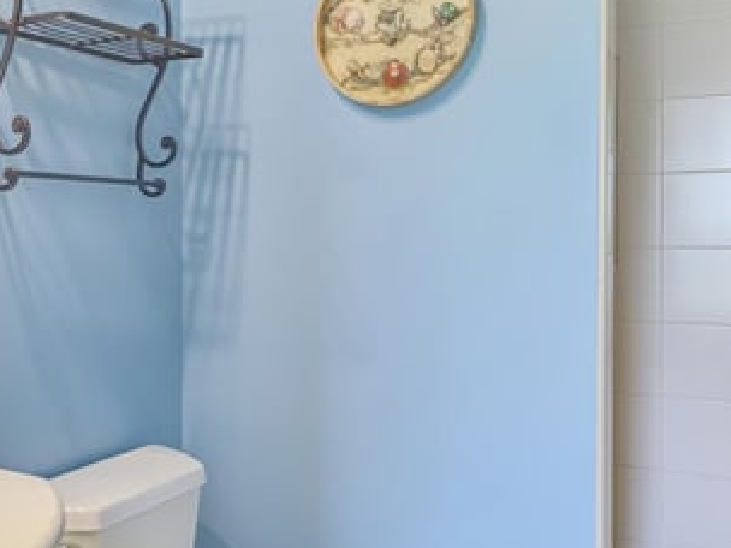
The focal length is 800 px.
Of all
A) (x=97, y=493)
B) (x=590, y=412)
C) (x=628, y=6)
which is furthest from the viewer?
(x=628, y=6)

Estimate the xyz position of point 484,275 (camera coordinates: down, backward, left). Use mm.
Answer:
(0, -1600, -219)

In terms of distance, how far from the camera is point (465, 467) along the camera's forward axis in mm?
1629

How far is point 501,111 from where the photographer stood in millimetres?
1574

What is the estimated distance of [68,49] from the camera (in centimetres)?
141

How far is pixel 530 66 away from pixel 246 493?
1.07 meters

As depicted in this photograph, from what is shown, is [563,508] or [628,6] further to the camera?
[628,6]

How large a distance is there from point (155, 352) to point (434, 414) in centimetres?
60

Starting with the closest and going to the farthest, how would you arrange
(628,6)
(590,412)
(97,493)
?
(97,493) < (590,412) < (628,6)

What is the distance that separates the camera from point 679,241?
2425mm

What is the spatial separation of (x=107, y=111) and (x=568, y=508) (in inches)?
45.0

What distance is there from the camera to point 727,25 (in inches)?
91.8

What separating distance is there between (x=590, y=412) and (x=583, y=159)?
1.48 feet

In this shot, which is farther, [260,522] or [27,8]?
[260,522]

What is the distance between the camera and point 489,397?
1.61 meters

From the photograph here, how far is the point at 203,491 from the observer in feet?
5.95

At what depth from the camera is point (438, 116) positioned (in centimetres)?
161

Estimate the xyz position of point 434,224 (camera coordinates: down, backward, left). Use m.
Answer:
(-0.10, -1.63, -0.13)

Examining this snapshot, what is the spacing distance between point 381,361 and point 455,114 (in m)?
0.52

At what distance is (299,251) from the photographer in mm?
1714

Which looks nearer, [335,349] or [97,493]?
[97,493]

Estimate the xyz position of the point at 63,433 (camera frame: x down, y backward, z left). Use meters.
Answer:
(0.30, -1.44, 0.56)

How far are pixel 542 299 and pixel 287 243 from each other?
1.71ft
